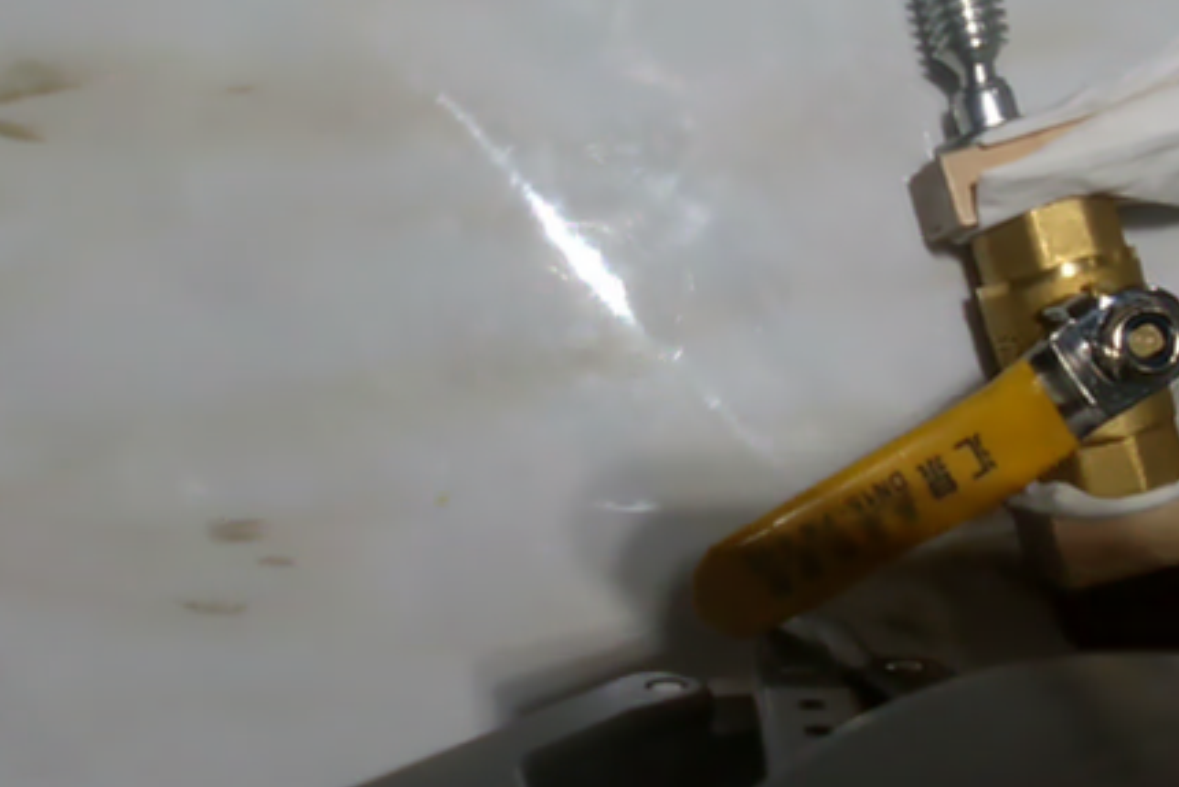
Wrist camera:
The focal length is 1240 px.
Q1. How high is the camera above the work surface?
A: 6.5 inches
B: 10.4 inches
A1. B

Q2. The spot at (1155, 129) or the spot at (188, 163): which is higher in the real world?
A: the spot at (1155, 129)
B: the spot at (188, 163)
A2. A

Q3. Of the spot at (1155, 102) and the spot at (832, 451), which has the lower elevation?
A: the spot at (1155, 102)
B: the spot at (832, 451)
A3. B

